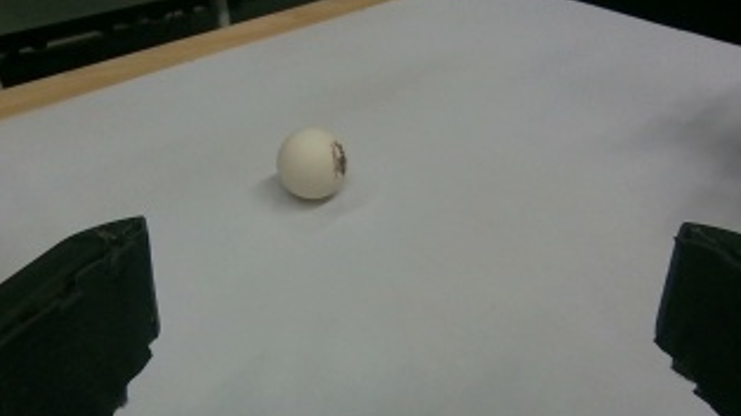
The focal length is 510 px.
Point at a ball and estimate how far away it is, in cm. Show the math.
Pixel: (312, 161)
Opposite edges: (311, 128), (311, 199)
Span in the image = 199 - 128 = 71 px
Real span ≈ 3.9 cm
Distance = focal length · real span / span in the image = 510 · 3.9 / 71 = 28.0 cm
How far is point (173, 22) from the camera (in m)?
1.718
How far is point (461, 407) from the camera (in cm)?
20.3
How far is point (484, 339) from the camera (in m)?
0.227
